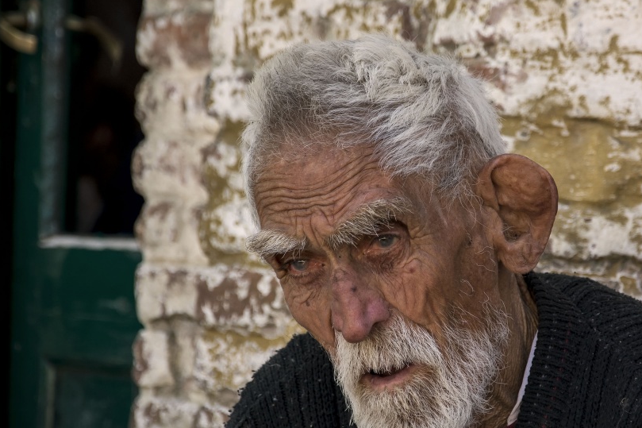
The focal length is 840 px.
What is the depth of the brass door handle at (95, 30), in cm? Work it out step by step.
Edges: (66, 16), (120, 66)
True size ≈ 31.4 cm
Apparent size = √((120 − 66)² + (66 − 16)²) = 74 px
Depth = focal length × true size / apparent size = 840 × 31.4 / 74 = 356.4 cm
